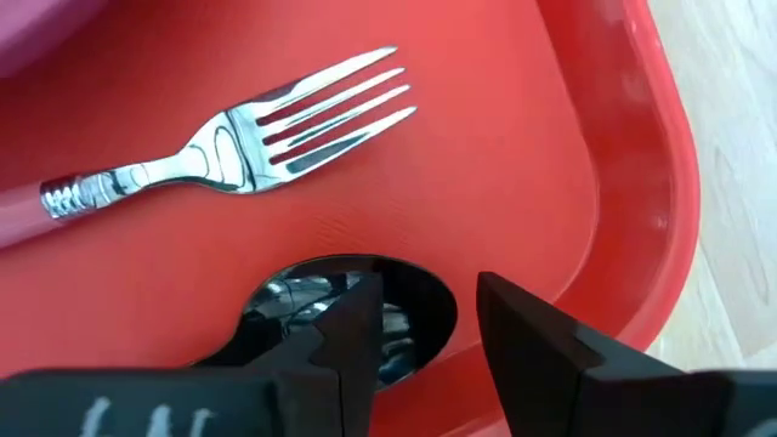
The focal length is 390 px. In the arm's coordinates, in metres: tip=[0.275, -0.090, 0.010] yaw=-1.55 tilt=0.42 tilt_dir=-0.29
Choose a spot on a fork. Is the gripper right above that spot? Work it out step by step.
Fork: pixel (222, 159)
Going straight down, the gripper lands at: (419, 279)
Offset right in the picture: about -0.059 m
Offset up in the picture: about 0.036 m
Picture right, in the arm's axes = (cos(yaw), sin(yaw)) = (cos(-1.55), sin(-1.55)) = (0.021, -1.000)
Picture up, in the arm's axes = (-sin(yaw), cos(yaw)) = (1.000, 0.021)
Move = offset right * picture right + offset up * picture up = -0.059 * (0.021, -1.000) + 0.036 * (1.000, 0.021) = (0.035, 0.060) m
Goal = tip + move = (0.275, -0.090) + (0.035, 0.060) = (0.310, -0.030) m
Length of the move = sqrt(0.035^2 + 0.060^2) = 0.069 m
Lined up (within 0.02 m)? 0.069 >= 0.02, so no
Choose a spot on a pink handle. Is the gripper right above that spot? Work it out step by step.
Pink handle: pixel (28, 222)
Going straight down, the gripper lands at: (419, 279)
Offset right in the picture: about -0.108 m
Offset up in the picture: about 0.017 m
Picture right, in the arm's axes = (cos(yaw), sin(yaw)) = (cos(-1.55), sin(-1.55)) = (0.021, -1.000)
Picture up, in the arm's axes = (-sin(yaw), cos(yaw)) = (1.000, 0.021)
Move = offset right * picture right + offset up * picture up = -0.108 * (0.021, -1.000) + 0.017 * (1.000, 0.021) = (0.015, 0.108) m
Goal = tip + move = (0.275, -0.090) + (0.015, 0.108) = (0.290, 0.018) m
Length of the move = sqrt(0.015^2 + 0.108^2) = 0.109 m
Lined up (within 0.02 m)? 0.109 >= 0.02, so no
